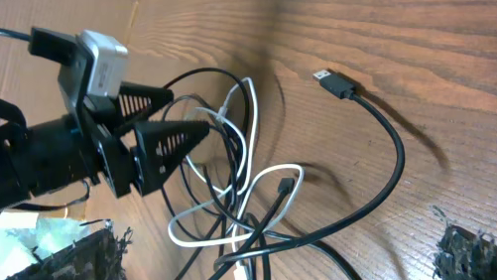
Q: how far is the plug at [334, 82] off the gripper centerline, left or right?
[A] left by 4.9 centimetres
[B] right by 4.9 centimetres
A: [B]
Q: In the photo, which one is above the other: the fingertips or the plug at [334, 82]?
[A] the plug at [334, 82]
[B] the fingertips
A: [A]
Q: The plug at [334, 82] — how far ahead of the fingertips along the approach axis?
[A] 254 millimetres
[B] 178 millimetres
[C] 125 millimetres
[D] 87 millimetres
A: [B]
